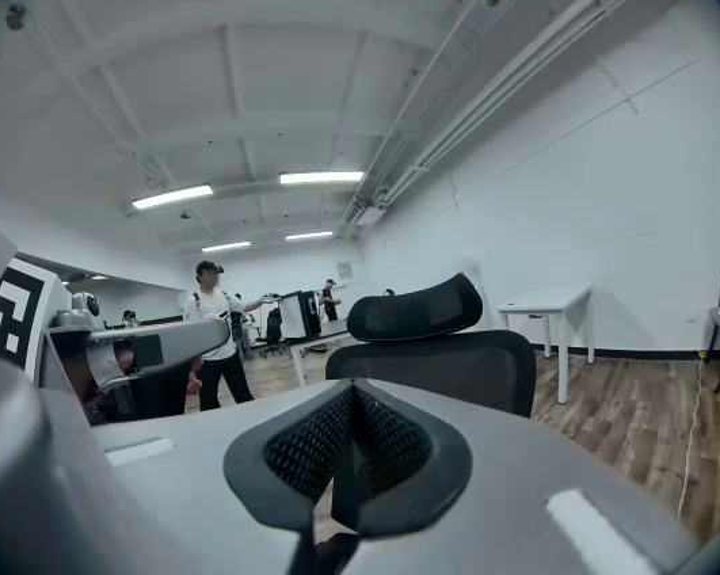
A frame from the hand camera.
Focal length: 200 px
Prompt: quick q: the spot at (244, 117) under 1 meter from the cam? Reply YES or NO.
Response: NO.

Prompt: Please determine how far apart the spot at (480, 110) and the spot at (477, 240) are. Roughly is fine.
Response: 1.7 meters.

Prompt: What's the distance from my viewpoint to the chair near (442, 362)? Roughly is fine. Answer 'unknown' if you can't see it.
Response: 0.5 meters.

